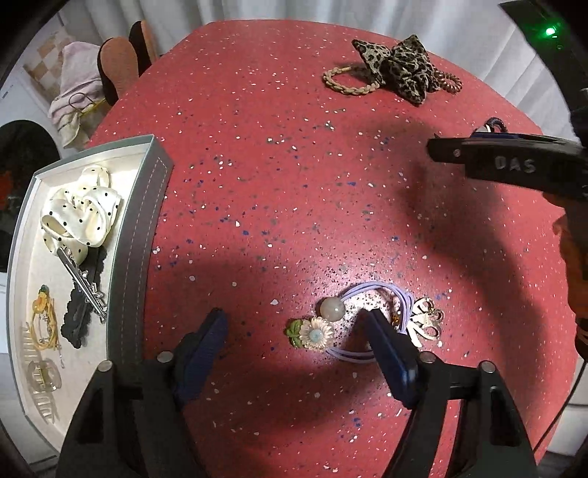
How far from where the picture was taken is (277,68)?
0.180 meters

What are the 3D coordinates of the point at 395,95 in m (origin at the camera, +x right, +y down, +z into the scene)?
(0.101, -0.159, 0.175)

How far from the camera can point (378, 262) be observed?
131 mm

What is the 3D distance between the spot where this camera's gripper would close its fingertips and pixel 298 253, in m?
0.034

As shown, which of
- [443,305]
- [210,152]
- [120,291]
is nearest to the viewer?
[120,291]

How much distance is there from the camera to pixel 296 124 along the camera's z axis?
0.514 feet

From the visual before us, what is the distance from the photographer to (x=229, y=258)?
12.9 centimetres

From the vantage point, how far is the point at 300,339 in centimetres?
11.3

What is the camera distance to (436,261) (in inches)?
5.20

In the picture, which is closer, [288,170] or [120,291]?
[120,291]

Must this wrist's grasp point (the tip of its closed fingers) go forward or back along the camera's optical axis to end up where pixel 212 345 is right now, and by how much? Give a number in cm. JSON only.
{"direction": "back", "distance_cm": 4.1}

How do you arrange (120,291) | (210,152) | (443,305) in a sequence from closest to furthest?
(120,291) → (443,305) → (210,152)

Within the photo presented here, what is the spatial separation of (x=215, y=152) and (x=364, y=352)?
0.547ft

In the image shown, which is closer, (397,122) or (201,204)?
(201,204)

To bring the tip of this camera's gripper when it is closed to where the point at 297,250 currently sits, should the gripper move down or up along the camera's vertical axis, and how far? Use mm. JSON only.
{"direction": "up", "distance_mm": 35}

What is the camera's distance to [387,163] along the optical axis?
150mm

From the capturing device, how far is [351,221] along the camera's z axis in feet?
0.449

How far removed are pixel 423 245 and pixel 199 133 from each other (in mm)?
188

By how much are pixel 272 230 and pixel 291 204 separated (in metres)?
0.021

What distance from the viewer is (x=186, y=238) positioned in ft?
0.431

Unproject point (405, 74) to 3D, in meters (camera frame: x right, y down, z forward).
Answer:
(0.107, -0.174, 0.152)

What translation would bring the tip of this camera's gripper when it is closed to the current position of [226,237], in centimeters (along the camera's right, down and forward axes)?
(-4.2, -4.4, 0.2)

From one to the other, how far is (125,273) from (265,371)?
0.096 metres

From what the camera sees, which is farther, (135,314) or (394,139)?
(394,139)

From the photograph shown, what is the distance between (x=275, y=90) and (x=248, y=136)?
65 mm

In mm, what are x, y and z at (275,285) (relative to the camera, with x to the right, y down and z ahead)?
(-12, 19, 126)

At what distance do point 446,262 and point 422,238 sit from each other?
25 millimetres
